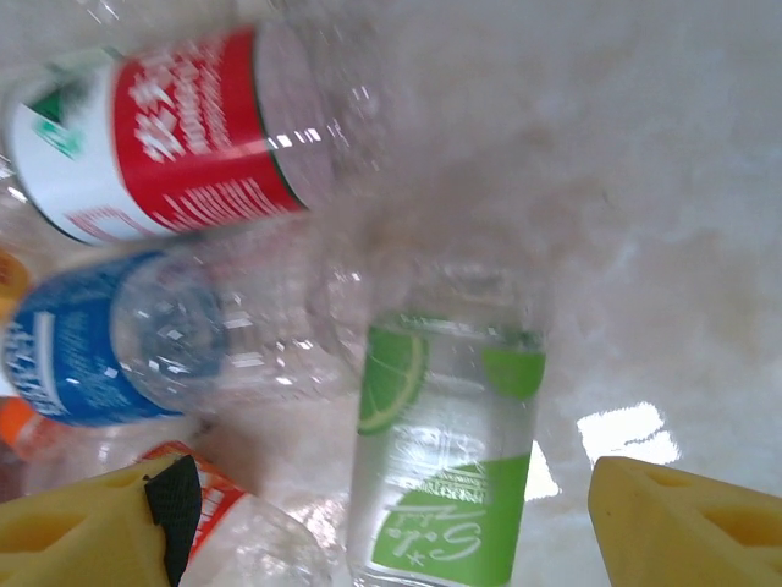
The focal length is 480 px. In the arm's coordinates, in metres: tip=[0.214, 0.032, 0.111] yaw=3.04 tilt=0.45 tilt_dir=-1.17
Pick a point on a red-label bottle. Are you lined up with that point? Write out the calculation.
Red-label bottle: at (185, 136)
Spot straight below the gripper: (428, 414)
Gap right in the image ≈ -0.071 m
Gap up in the image ≈ 0.080 m
Image right, in the arm's axes = (cos(yaw), sin(yaw)) = (cos(3.04), sin(3.04)) = (-0.995, 0.101)
Image up, in the arm's axes = (-sin(yaw), cos(yaw)) = (-0.101, -0.995)
Move = gap right × image right + gap up × image up = -0.071 × (-0.995, 0.101) + 0.080 × (-0.101, -0.995) = (0.063, -0.087) m
Goal = tip + move = (0.214, 0.032) + (0.063, -0.087) = (0.277, -0.055) m
Distance to move = √(0.063² + (-0.087)²) = 0.107 m
Lined up (within 0.02 m)? 0.107 ≥ 0.02, so no
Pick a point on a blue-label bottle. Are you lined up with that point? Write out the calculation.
Blue-label bottle: at (111, 355)
Spot straight below the gripper: (428, 414)
Gap right in the image ≈ -0.099 m
Gap up in the image ≈ 0.014 m
Image right, in the arm's axes = (cos(yaw), sin(yaw)) = (cos(3.04), sin(3.04)) = (-0.995, 0.101)
Image up, in the arm's axes = (-sin(yaw), cos(yaw)) = (-0.101, -0.995)
Move = gap right × image right + gap up × image up = -0.099 × (-0.995, 0.101) + 0.014 × (-0.101, -0.995) = (0.097, -0.024) m
Goal = tip + move = (0.214, 0.032) + (0.097, -0.024) = (0.311, 0.008) m
Distance to move = √(0.097² + (-0.024)²) = 0.100 m
Lined up (within 0.02 m)? 0.100 ≥ 0.02, so no
